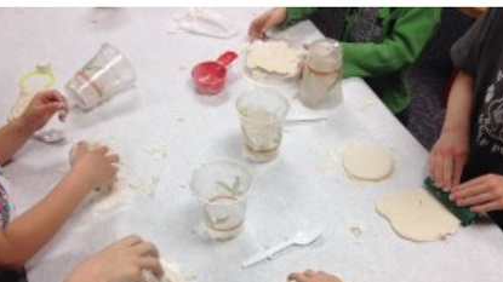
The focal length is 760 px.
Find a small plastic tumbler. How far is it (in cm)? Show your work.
Pixel: (101, 78)
Opposite edges: (74, 98), (126, 59)
Apparent size = √((126 − 74)² + (98 − 59)²) = 65 px
Physical size ≈ 10.6 cm
Depth = focal length × physical size / apparent size = 760 × 10.6 / 65 = 123.9 cm
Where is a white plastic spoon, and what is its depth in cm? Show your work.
Pixel: (284, 245)
Opposite edges: (241, 264), (320, 231)
Apparent size = √((320 − 241)² + (264 − 231)²) = 86 px
Physical size ≈ 11.9 cm
Depth = focal length × physical size / apparent size = 760 × 11.9 / 86 = 105.2 cm
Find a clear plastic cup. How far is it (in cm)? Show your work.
Pixel: (222, 196)
Opposite edges: (219, 160), (226, 240)
Apparent size = √((226 − 219)² + (240 − 160)²) = 80 px
Physical size ≈ 11.4 cm
Depth = focal length × physical size / apparent size = 760 × 11.4 / 80 = 108.3 cm
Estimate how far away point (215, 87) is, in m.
1.25
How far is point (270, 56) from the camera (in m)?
1.30
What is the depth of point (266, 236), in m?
1.06
